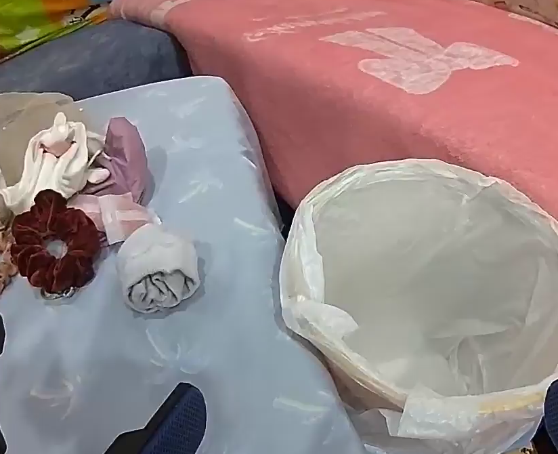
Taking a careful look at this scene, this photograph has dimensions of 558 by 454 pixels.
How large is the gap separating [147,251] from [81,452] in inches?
5.43

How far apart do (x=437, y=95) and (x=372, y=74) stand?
0.08 meters

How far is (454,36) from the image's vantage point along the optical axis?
2.026 feet

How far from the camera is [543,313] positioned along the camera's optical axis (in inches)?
12.24

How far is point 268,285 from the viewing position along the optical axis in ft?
0.98

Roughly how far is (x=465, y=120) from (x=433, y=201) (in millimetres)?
100

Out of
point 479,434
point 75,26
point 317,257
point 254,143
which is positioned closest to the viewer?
point 479,434

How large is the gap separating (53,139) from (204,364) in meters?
0.25

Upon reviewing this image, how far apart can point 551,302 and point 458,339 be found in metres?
0.17

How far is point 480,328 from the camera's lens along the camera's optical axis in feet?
1.37

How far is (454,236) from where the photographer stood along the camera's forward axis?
1.308 ft

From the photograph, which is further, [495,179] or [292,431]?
[495,179]

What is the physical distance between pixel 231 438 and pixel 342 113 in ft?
1.25

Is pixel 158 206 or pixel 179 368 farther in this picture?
pixel 158 206

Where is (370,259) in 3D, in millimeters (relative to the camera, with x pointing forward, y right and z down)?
(433, 96, 34)

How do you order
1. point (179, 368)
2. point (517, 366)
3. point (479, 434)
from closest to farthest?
1. point (479, 434)
2. point (179, 368)
3. point (517, 366)

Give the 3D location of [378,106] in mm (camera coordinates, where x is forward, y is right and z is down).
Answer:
(441, 104, -134)

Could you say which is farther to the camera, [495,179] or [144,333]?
[495,179]

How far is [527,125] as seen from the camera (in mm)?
396

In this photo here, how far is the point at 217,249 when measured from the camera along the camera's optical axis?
0.33m

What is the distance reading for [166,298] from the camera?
0.28 m

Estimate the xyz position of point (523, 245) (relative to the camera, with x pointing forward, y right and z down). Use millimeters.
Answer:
(341, 224, 14)

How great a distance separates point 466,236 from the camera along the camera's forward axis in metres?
0.39
